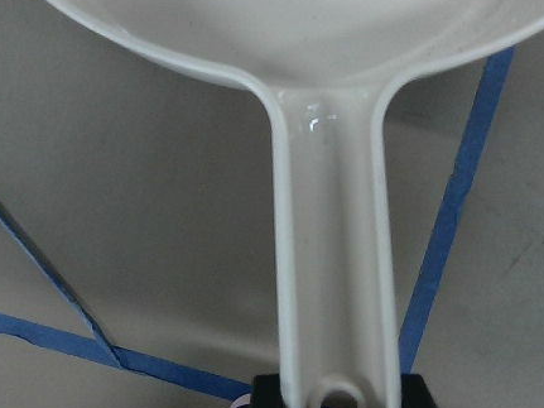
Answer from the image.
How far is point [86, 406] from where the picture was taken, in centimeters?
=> around 26.6 cm
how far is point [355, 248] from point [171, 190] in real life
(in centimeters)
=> around 12.4 cm
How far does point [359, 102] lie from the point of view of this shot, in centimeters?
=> around 16.0 cm
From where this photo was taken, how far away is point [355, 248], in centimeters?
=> around 15.3 cm
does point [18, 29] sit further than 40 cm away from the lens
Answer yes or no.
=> no
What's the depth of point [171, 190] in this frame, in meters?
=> around 0.257 m
